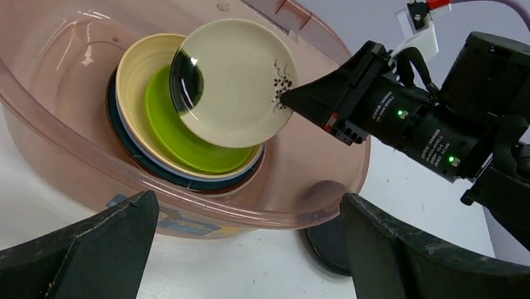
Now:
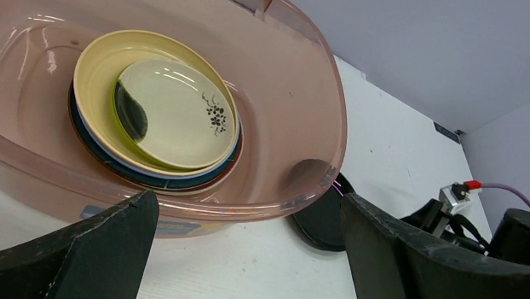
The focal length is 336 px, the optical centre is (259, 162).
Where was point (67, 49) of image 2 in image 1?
[108, 44]
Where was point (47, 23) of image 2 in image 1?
[93, 19]
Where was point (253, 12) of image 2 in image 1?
[287, 32]
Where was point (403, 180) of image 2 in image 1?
[415, 213]
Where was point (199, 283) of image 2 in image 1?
[209, 288]
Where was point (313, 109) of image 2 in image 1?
hidden
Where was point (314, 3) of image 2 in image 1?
[344, 31]
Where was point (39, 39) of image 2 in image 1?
[83, 33]
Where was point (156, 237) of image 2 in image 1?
[173, 236]
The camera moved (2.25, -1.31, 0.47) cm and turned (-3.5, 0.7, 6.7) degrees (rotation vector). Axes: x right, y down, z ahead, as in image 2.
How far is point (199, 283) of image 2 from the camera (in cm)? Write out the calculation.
Match in image 1: (209, 288)
Lens distortion: small
Corrected for the turn = (209, 288) rotated by (3.5, -0.7, -6.7) degrees = (219, 270)
Shift in x = 219 - 199 = 20 px
Pixels from centre = 219 - 259 = -40 px
Depth = (focal length * move right - pixels from centre * move ahead) / shift = (336 * 2.25 - (-40) * 0.47) / 20 = (756 - (-18.8)) / 20 = 774.8 / 20 = 38.7 cm
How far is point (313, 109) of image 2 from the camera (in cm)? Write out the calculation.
Match in image 1: hidden, so can't triangulate
Depth ~ 43.3 cm
